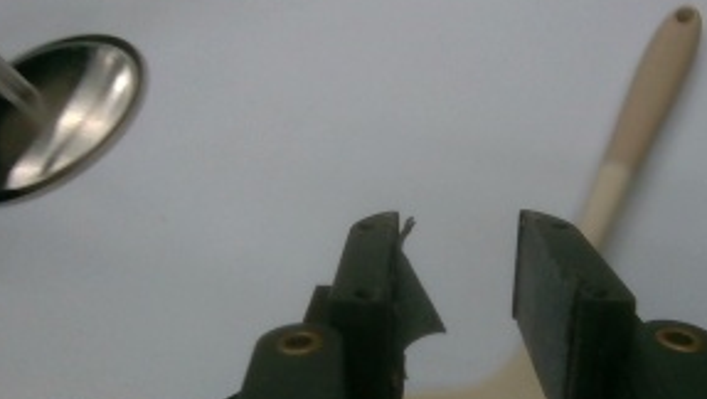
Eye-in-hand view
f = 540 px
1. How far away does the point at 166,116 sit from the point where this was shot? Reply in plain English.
Looking through the camera, the point at 166,116 is about 34.2 cm away.
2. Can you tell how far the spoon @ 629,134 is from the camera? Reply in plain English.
The spoon @ 629,134 appears at a camera distance of 23.1 cm.
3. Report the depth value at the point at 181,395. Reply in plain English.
Along the camera's viewing axis, the point at 181,395 is 23.3 cm out.
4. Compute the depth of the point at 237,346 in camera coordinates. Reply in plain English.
The estimated depth of the point at 237,346 from the camera is 24.0 cm.
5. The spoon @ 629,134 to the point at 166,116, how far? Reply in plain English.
The distance of the spoon @ 629,134 from the point at 166,116 is about 26.3 cm.
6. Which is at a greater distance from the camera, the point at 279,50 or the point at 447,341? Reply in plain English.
Of the point at 279,50 and the point at 447,341, the one sitting further away is the point at 279,50.
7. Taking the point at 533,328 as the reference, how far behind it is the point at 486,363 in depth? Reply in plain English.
How much farther the point at 486,363 is than the point at 533,328 from the camera: 11.5 cm.
